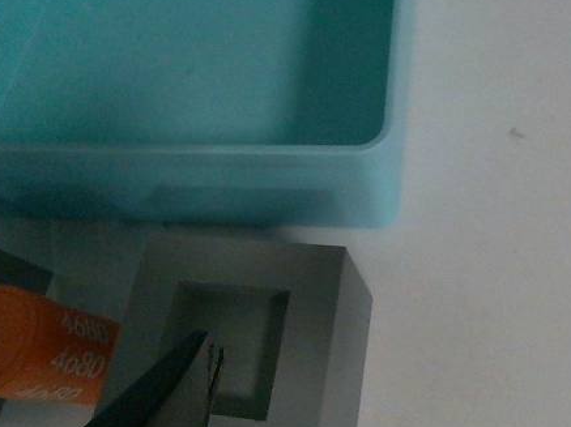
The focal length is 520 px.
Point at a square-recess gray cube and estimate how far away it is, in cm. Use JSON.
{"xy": [285, 308], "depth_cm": 20.9}
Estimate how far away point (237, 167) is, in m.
0.227
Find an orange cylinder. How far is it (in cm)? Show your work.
Pixel: (12, 342)
Endpoints: (23, 398), (34, 294)
Size in the image = √((34 − 23)² + (398 − 294)²) = 105 px
Physical size ≈ 4.5 cm
Distance from the camera = focal length × physical size / size in the image = 520 × 4.5 / 105 = 22.3 cm
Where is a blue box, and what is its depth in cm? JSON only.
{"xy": [183, 60], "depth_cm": 37.6}
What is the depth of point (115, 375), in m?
0.205
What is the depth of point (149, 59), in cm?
38.2
